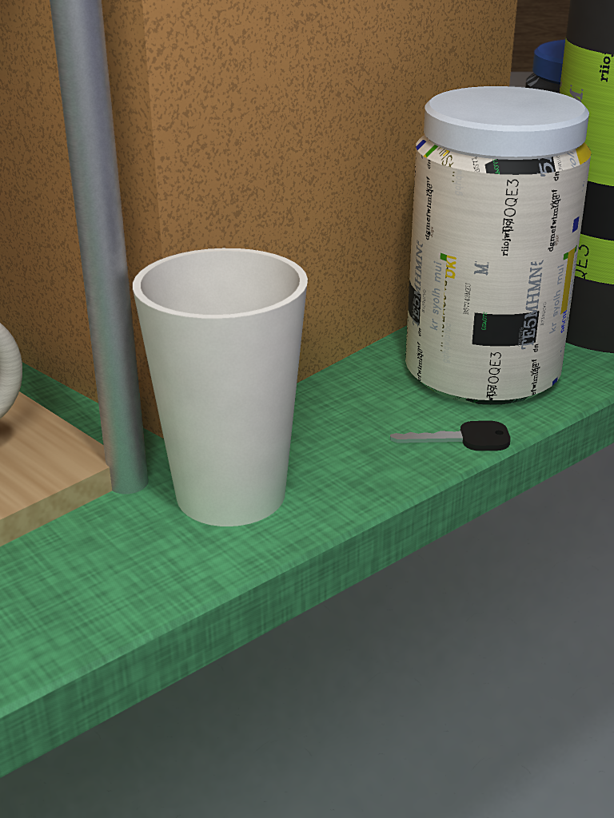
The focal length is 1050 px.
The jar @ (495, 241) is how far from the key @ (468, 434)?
Roughly 0.090 m.
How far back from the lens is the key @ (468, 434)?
Maybe 0.492 m.
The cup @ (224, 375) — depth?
Its depth is about 0.392 m.
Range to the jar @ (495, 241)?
Maybe 0.473 m.
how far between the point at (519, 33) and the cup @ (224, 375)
Roughly 3.732 m in a straight line.
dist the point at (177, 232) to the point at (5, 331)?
About 0.082 m apart.
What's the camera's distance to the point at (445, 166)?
About 0.468 m from the camera.
